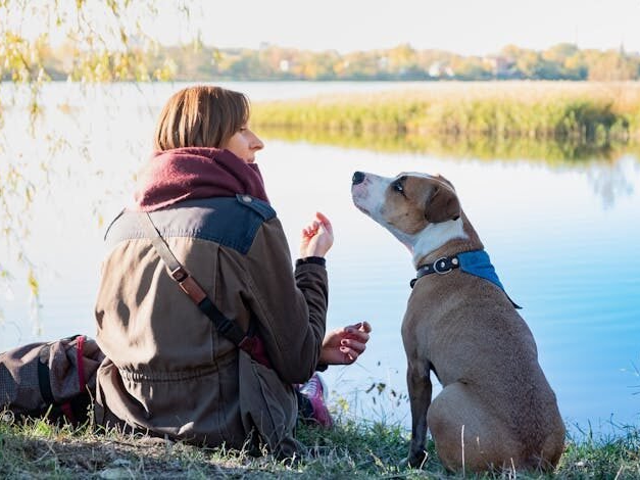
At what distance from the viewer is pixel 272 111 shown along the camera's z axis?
38.6 meters

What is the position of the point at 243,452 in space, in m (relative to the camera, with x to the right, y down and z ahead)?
(-0.31, 0.85, 4.18)

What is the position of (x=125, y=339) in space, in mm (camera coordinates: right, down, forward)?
(-811, 414, 4340)

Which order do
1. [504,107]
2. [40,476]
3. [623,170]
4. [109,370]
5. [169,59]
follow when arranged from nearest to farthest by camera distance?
[40,476], [109,370], [169,59], [623,170], [504,107]

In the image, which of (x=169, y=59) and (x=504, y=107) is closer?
(x=169, y=59)

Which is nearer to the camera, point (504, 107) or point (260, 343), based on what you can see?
point (260, 343)

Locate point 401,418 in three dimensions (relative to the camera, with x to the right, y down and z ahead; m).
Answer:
(0.54, 1.17, 6.83)

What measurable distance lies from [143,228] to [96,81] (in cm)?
329

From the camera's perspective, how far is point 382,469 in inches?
175

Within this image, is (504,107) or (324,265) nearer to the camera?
(324,265)

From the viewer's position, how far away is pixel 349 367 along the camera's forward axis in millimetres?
8304

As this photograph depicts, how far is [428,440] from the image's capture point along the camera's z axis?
4.90 metres

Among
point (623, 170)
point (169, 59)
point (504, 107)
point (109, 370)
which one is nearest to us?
point (109, 370)

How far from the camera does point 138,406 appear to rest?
14.6ft

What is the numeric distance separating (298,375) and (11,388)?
1316 millimetres

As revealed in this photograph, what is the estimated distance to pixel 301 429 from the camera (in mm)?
5051

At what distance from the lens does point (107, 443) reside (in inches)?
168

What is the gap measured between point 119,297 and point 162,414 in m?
0.52

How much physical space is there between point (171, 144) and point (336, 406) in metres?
2.59

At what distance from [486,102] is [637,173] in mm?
9864

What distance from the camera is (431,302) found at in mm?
4669

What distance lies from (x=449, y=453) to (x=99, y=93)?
4.37 meters

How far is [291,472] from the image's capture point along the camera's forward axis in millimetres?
3926
